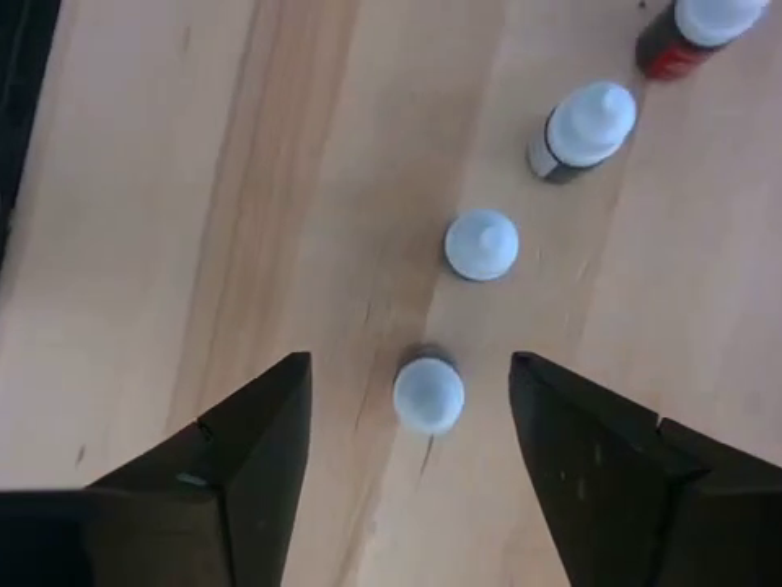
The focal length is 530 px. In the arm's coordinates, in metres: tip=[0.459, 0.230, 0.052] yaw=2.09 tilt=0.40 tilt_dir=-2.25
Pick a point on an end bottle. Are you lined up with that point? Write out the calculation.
End bottle: pixel (427, 392)
Going straight down, the gripper lands at: (430, 371)
Offset right in the picture ~ -0.001 m
Offset up in the picture ~ -0.004 m
Picture right, in the arm's axes = (cos(yaw), sin(yaw)) = (cos(2.09), sin(2.09)) = (-0.496, 0.868)
Picture up, in the arm's axes = (-sin(yaw), cos(yaw)) = (-0.868, -0.496)
Move = offset right * picture right + offset up * picture up = -0.001 * (-0.496, 0.868) + (-0.004) * (-0.868, -0.496) = (0.004, 0.001) m
Target = tip + move = (0.459, 0.230) + (0.004, 0.001) = (0.463, 0.231) m
Length of the move = sqrt(0.004**2 + 0.001**2) = 0.004 m
Lined up (within 0.02 m)? 0.004 < 0.02, so yes
